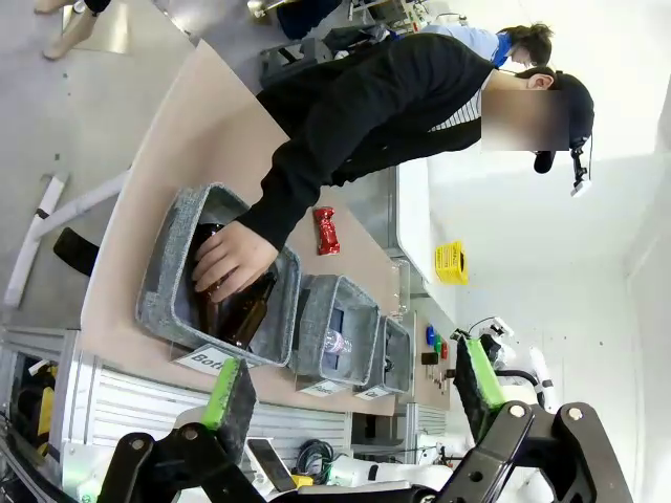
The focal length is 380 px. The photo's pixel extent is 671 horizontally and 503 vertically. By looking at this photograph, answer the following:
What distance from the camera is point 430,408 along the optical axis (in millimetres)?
2505

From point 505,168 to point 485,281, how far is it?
1.838 metres

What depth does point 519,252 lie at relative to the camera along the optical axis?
3.224 meters

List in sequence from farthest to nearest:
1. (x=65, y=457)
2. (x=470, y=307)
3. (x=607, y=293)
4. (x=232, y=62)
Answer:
(x=470, y=307), (x=607, y=293), (x=232, y=62), (x=65, y=457)

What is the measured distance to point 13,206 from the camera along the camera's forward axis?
1.048 meters

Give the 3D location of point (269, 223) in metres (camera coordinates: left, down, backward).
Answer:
(0.095, -0.049, -0.546)

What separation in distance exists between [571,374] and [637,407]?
0.800 metres

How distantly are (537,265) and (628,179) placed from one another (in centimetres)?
149.8

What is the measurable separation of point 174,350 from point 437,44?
0.748 meters

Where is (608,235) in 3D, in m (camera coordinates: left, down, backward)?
(-2.320, -0.187, -2.657)

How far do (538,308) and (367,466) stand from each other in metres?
3.072

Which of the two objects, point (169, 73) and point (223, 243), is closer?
point (223, 243)

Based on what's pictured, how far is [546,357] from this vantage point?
3254mm

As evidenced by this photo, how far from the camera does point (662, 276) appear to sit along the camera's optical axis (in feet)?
7.013

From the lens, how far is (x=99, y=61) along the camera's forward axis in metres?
1.388

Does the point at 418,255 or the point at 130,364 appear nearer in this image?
the point at 130,364

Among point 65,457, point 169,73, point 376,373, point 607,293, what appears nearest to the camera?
point 65,457

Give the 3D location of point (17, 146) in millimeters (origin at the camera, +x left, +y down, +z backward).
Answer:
(1230, -429, -1056)

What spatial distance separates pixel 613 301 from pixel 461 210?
192.3cm

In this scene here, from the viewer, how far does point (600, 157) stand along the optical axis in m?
1.940

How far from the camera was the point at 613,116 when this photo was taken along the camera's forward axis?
69.14 inches

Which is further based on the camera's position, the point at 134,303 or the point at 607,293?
the point at 607,293

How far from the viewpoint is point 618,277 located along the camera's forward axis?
303.8cm
